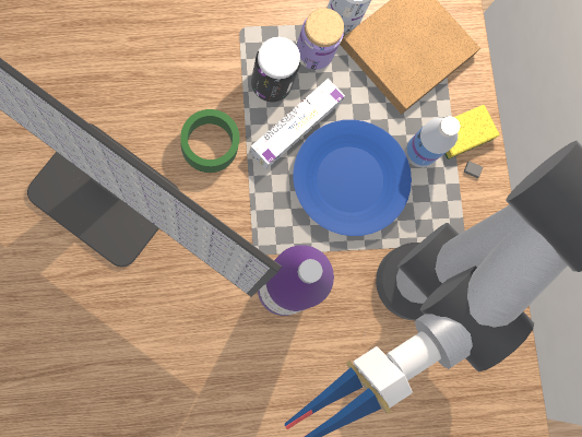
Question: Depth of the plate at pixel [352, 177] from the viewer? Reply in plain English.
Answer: In camera coordinates, the plate at pixel [352, 177] has a depth of 1.35 metres.

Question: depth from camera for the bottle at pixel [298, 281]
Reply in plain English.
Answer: Relative to the camera, the bottle at pixel [298, 281] sits at a depth of 1.02 metres.

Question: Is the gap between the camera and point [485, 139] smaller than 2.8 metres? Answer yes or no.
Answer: Yes.

